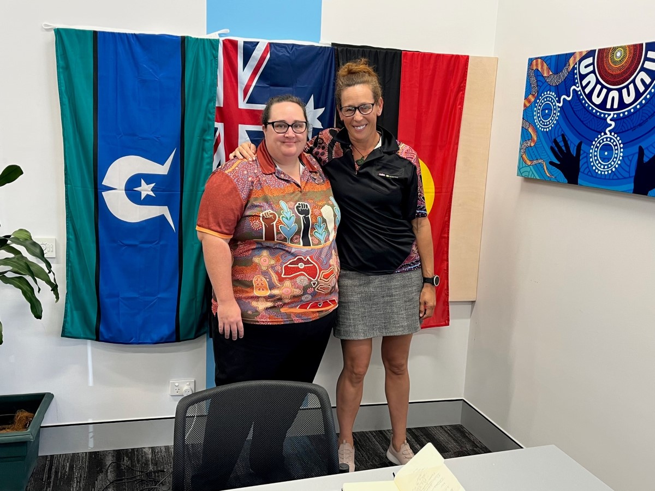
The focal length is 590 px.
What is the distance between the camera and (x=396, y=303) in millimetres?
2516

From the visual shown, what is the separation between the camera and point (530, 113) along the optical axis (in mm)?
2562

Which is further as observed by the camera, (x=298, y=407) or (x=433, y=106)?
(x=433, y=106)

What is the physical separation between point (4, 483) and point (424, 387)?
1.99 meters

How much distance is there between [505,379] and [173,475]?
6.32 ft

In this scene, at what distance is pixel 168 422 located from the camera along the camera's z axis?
2824 millimetres

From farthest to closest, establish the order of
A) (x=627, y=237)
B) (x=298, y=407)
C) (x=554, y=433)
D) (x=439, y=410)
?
(x=439, y=410) → (x=554, y=433) → (x=627, y=237) → (x=298, y=407)

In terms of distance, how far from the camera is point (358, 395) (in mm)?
2684

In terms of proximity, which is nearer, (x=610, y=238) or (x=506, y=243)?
(x=610, y=238)

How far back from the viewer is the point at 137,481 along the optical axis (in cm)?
254

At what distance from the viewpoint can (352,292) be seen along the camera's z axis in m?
2.47

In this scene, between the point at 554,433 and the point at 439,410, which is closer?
the point at 554,433

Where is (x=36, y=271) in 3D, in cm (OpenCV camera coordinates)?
(-110, 10, 224)

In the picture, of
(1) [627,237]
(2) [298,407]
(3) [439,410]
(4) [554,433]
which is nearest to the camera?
(2) [298,407]

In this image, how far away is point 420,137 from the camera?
2.82 m

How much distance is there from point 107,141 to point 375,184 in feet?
3.71

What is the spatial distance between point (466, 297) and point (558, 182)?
0.86m

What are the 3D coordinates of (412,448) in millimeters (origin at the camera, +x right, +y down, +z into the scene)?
(424, 1010, 2932)

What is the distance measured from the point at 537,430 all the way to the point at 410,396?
0.71 meters

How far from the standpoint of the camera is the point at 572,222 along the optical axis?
2.39 m

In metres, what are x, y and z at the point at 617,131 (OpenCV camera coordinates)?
(1.03, -0.41, 2.09)

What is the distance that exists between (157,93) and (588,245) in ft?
6.08

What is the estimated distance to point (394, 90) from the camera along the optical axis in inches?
108
